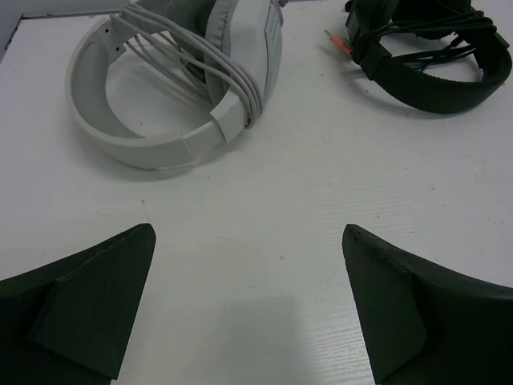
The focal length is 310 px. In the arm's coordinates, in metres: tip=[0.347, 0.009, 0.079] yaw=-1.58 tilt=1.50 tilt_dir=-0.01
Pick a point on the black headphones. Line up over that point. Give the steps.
Black headphones: pixel (431, 19)
Where the gripper would land: (251, 290)
Offset right in the image: about 0.203 m
Offset up in the image: about 0.293 m
Image right, in the arm's axes = (cos(yaw), sin(yaw)) = (cos(-1.58), sin(-1.58)) = (-0.009, -1.000)
Image up, in the arm's axes = (-sin(yaw), cos(yaw)) = (1.000, -0.009)
Move = offset right * image right + offset up * image up = 0.203 * (-0.009, -1.000) + 0.293 * (1.000, -0.009) = (0.291, -0.206) m
Goal = tip + move = (0.347, 0.009) + (0.291, -0.206) = (0.638, -0.197) m
Length of the move = sqrt(0.291^2 + (-0.206)^2) = 0.357 m
Lined up to begin with (within 0.02 m)? 0.357 >= 0.02, so no
